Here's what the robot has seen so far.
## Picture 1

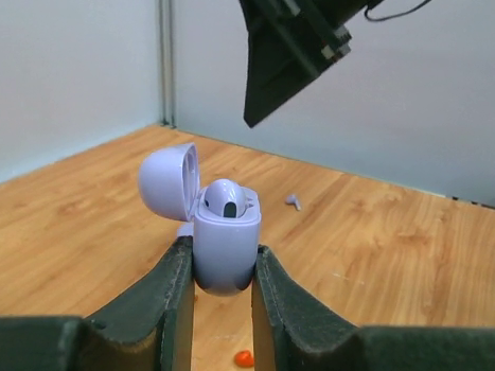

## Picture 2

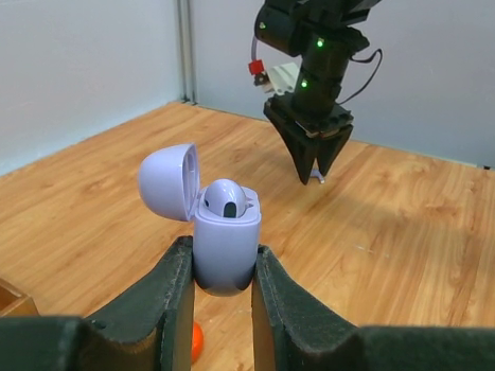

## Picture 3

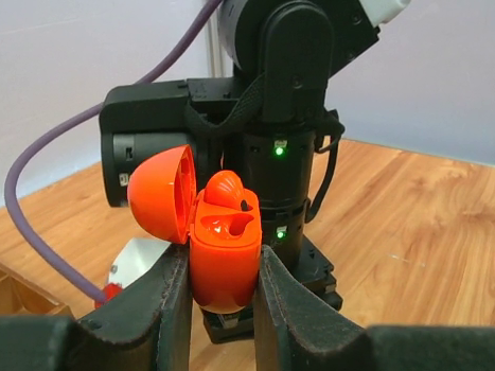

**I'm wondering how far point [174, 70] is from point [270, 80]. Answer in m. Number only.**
0.741

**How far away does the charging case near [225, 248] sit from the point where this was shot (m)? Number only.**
0.108

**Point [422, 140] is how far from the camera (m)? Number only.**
0.793

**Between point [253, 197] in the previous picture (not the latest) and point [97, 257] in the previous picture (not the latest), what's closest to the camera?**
point [253, 197] in the previous picture (not the latest)

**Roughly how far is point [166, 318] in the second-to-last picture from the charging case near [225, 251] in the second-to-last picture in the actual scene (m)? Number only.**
0.039

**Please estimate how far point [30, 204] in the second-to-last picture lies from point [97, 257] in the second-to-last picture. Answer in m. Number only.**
0.174

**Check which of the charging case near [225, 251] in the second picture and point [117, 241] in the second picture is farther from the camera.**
point [117, 241] in the second picture

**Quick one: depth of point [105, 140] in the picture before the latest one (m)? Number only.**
0.748

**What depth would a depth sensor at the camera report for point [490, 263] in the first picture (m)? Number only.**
0.526

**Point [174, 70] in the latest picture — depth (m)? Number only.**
0.894

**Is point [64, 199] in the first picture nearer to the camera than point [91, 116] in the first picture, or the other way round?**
point [64, 199] in the first picture

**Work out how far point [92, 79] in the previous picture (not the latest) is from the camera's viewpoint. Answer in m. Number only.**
0.768

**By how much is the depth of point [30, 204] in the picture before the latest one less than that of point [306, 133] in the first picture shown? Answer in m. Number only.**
0.312

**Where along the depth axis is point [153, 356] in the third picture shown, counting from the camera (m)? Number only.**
0.065

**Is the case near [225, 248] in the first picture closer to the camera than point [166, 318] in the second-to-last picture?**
No.

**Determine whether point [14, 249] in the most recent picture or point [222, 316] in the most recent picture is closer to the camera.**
point [222, 316] in the most recent picture

